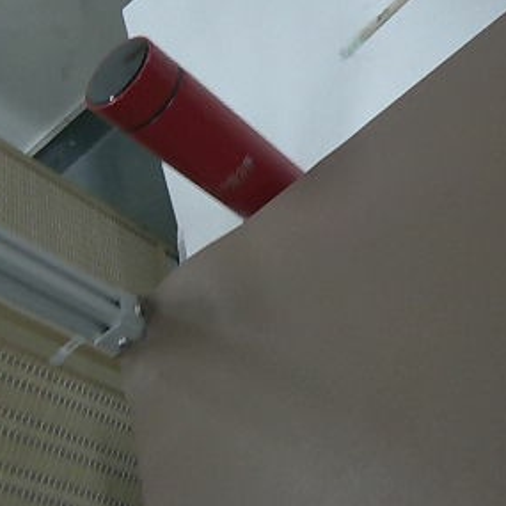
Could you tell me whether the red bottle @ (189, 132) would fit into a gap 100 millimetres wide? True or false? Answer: true
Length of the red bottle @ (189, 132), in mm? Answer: approximately 156 millimetres
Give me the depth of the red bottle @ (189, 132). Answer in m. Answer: approximately 0.557 metres
